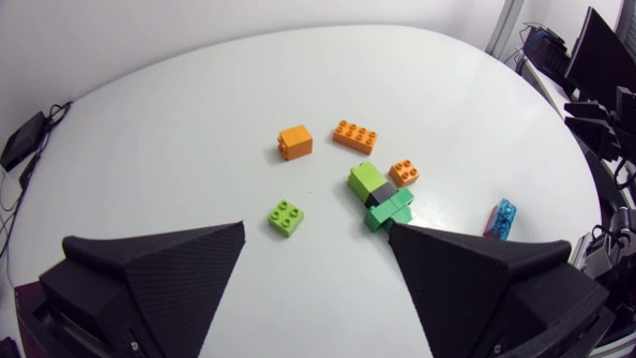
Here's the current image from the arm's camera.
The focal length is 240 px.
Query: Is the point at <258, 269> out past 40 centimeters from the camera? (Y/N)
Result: N
